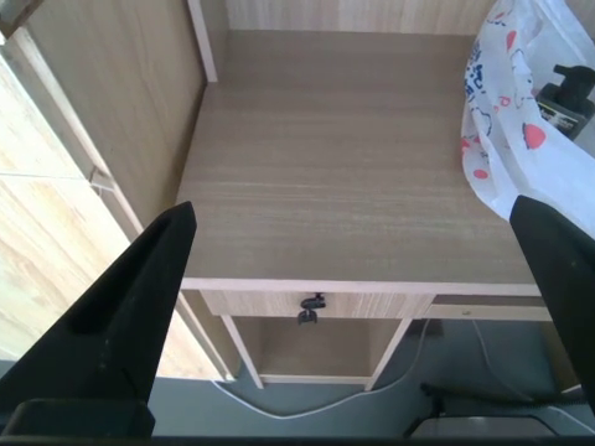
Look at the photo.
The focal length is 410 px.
Please tell me the depth of the spot at column 393, row 341 as seen from the camera. [centimeters] Answer in JSON.
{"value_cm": 67.9}
The spot at column 273, row 414 — depth, in centimeters? Answer in JSON.
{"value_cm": 97.9}
How far apart, point to point, are the spot at column 273, row 414 and the spot at column 534, row 336, in centimeters? Answer in JSON.
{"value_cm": 71.6}
distance from camera to the spot at column 534, row 336, in centimeters? Answer in JSON.
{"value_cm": 107.8}
